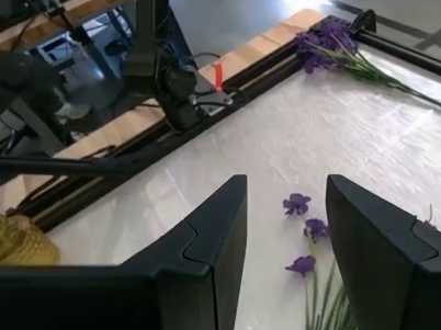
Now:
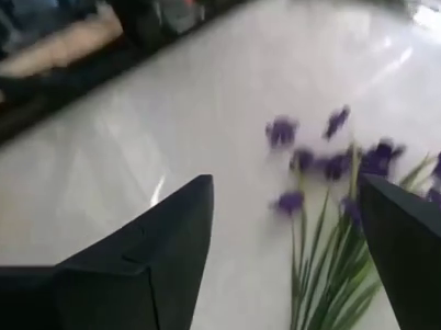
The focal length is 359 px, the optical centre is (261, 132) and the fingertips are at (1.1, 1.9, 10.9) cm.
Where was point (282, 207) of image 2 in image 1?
[297, 270]
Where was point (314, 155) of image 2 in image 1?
[323, 224]
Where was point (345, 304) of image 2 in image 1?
out of view
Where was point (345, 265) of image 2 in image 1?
[348, 318]
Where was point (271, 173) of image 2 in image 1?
[288, 240]
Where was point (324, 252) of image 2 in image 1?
[332, 308]
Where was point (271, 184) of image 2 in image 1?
[288, 250]
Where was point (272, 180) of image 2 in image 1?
[289, 246]
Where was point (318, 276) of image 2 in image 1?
[328, 328]
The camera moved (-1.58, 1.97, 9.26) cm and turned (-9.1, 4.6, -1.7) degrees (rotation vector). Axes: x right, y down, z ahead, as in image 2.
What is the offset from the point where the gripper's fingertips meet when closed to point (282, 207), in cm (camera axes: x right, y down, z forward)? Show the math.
In image 1: (297, 270)
Lens distortion: small
Without the rotation = (297, 270) rotated by (9.1, -4.6, 1.7) degrees = (264, 208)
Parallax in x = 264 - 282 = -18 px
Pixels from centre = 264 - 261 = 3 px
Depth = (focal length * move right - pixels from centre * move ahead) / parallax = (359 * (-1.58) - 3 * 9.26) / (-18) = (-567.22 - 27.78) / (-18) = -595 / (-18) = 33.1 cm
Right of the camera = (x - centre x) * depth / focal length = (282 - 261) * 33.1 / 359 = 1.9 cm
Down from the camera = (y - centre y) * depth / focal length = (207 - 132) * 33.1 / 359 = 6.9 cm
From the fingertips = (right, down, depth) - fingertips = (1.9, 6.9, 33.1) - (1.1, 1.9, 10.9) = (0.8, 5.0, 22.2) cm
If I closed now, would that point be between the fingertips? no
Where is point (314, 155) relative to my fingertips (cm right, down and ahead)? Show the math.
In image 1: (323, 224)
Lens distortion: small
Without the rotation = (323, 224) rotated by (9.1, -4.6, 1.7) degrees = (291, 166)
Parallax in x = 291 - 314 = -23 px
Pixels from centre = 291 - 261 = 30 px
Depth = (focal length * move right - pixels from centre * move ahead) / parallax = (359 * (-1.58) - 30 * 9.26) / (-23) = (-567.22 - 277.8) / (-23) = -845.02 / (-23) = 36.7 cm
Right of the camera = (x - centre x) * depth / focal length = (314 - 261) * 36.7 / 359 = 5.4 cm
Down from the camera = (y - centre y) * depth / focal length = (155 - 132) * 36.7 / 359 = 2.4 cm
From the fingertips = (right, down, depth) - fingertips = (5.4, 2.4, 36.7) - (1.1, 1.9, 10.9) = (4.3, 0.5, 25.8) cm
If I closed now, would that point be between the fingertips? no
